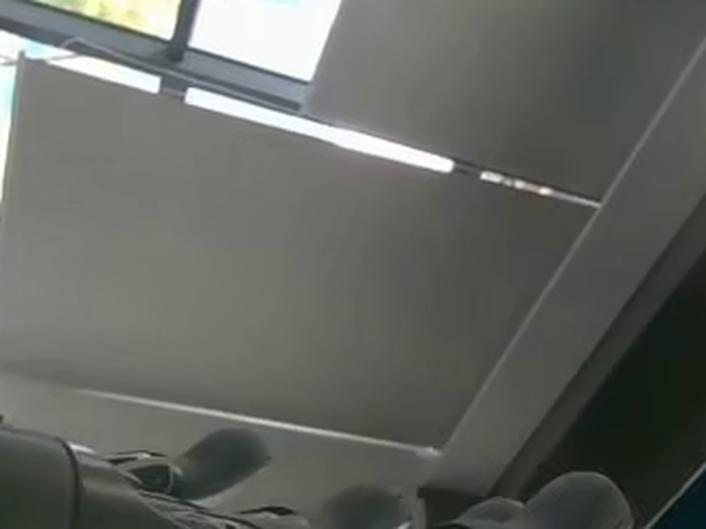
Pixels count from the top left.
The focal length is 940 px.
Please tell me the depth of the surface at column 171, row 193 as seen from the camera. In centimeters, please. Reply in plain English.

The distance from the camera to the surface at column 171, row 193 is 383.5 cm.

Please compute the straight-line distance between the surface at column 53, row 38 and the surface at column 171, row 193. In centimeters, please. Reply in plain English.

The direct distance between the surface at column 53, row 38 and the surface at column 171, row 193 works out to 74.0 cm.

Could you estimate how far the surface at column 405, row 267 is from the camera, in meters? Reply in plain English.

The depth of the surface at column 405, row 267 is 4.140 m.

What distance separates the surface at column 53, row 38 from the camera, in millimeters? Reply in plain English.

From where the picture was taken, the surface at column 53, row 38 is about 3603 mm away.

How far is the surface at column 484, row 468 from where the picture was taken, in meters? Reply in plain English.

The distance from the camera to the surface at column 484, row 468 is 4.863 m.

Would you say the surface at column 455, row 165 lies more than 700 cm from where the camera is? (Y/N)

N

